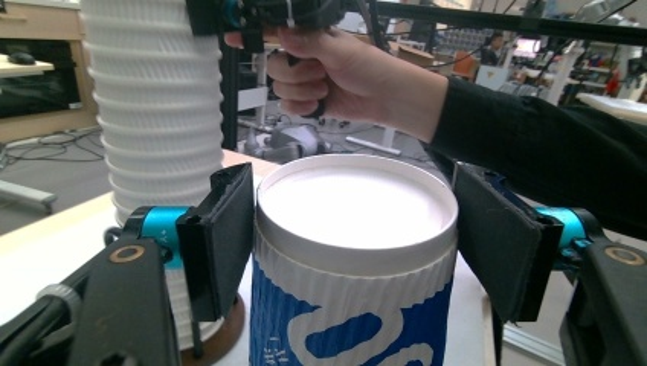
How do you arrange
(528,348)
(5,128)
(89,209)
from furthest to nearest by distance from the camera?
(5,128) > (528,348) > (89,209)

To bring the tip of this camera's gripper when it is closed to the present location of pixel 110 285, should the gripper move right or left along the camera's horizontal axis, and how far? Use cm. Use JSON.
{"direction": "left", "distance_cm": 4.6}

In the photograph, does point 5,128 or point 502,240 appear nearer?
point 502,240

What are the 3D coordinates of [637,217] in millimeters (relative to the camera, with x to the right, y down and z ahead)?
(279, 31, 293)

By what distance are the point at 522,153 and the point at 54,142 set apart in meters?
2.733

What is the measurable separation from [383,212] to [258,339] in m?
0.052

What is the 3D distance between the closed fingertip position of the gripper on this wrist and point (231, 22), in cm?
13.6

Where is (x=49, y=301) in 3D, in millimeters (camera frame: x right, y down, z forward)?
(-51, 22, 61)

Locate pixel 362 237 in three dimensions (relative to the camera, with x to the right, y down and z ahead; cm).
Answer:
(1.0, 1.3, 8.2)

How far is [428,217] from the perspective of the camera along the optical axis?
0.093 meters

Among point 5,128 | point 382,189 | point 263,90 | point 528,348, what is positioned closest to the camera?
point 382,189

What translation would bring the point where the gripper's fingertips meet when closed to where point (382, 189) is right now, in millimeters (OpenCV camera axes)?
(9, -5, -6)

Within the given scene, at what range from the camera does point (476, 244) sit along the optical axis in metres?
0.090

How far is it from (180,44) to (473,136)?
24.2 centimetres

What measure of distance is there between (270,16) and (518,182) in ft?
0.843

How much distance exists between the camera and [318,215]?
9.1 centimetres

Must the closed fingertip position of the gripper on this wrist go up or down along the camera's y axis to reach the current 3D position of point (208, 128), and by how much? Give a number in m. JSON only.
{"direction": "up", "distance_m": 0.043}

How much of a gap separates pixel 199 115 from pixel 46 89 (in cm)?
276.4

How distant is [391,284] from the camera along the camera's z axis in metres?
0.078

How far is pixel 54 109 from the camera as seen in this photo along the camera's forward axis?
2288mm

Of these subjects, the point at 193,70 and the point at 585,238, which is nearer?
the point at 585,238

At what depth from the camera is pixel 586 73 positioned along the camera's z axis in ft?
14.206

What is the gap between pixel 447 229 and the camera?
85mm

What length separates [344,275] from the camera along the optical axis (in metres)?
0.077

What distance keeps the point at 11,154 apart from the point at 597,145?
2666 mm

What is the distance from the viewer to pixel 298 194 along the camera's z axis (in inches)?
3.98

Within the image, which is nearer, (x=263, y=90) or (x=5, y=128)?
(x=5, y=128)
